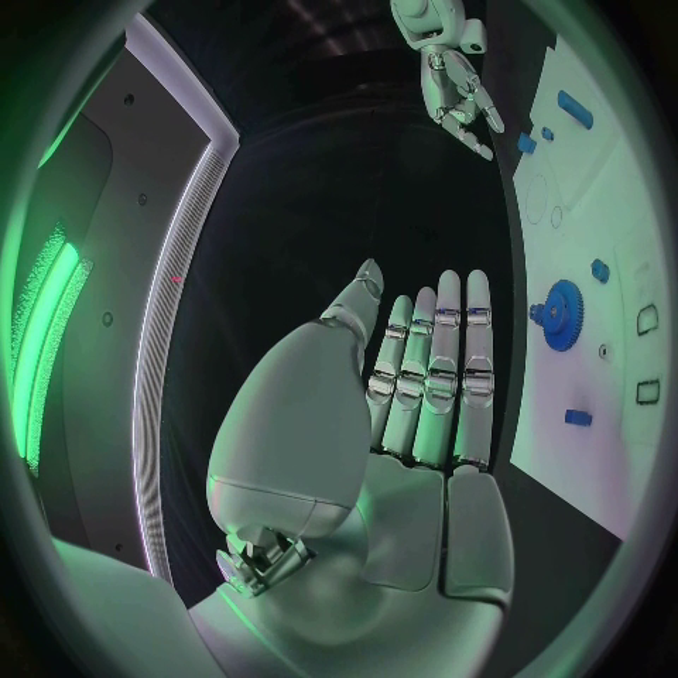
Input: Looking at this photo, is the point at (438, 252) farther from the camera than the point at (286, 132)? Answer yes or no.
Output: No.
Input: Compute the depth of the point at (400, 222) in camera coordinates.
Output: 0.547 m.
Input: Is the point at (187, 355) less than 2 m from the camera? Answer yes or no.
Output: Yes.
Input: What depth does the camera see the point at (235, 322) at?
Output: 0.755 m.
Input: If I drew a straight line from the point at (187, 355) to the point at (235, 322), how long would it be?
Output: 0.458 m.
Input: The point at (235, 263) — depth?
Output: 0.839 m.
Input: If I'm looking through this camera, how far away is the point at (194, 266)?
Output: 1.056 m.
